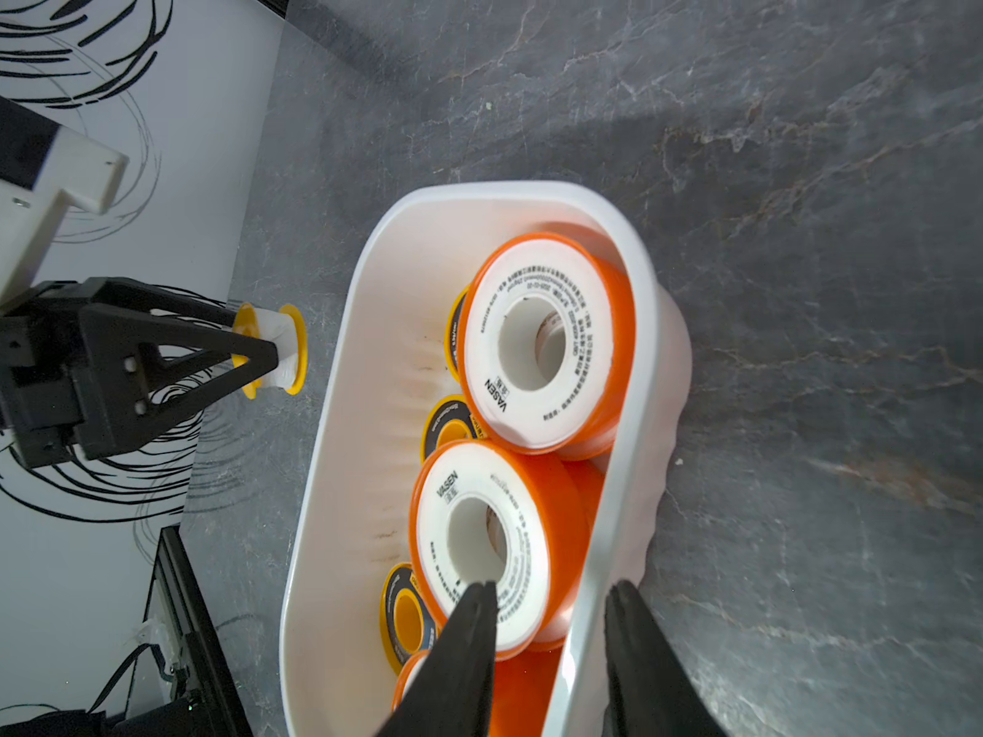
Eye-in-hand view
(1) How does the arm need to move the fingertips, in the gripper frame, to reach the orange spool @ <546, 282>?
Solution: Left 0.2 centimetres, up 4.8 centimetres, forward 7.6 centimetres.
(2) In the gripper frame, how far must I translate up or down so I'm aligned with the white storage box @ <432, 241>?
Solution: Up 5.0 centimetres.
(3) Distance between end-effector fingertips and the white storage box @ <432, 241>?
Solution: ~15.5 centimetres.
